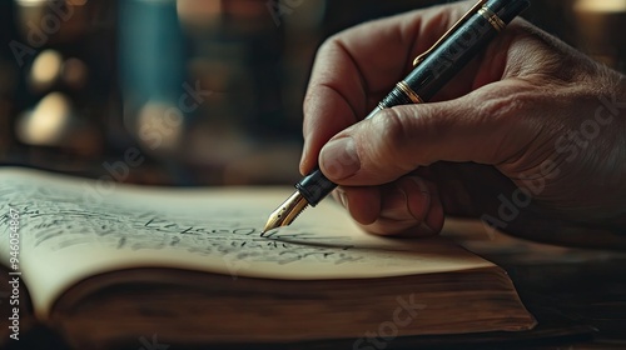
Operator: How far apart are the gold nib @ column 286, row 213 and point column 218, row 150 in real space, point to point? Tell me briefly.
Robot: Between the gold nib @ column 286, row 213 and point column 218, row 150, the distance is 14.3 centimetres.
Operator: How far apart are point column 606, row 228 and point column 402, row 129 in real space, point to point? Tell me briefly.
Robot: Between point column 606, row 228 and point column 402, row 129, the distance is 10.1 centimetres.
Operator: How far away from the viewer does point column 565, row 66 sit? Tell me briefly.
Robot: Point column 565, row 66 lies at roughly 42.1 centimetres from the camera.
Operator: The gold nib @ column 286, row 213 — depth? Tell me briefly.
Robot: The distance from the camera to the gold nib @ column 286, row 213 is 41.9 centimetres.
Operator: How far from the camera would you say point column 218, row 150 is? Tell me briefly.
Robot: Looking through the camera, point column 218, row 150 is about 55.6 centimetres away.
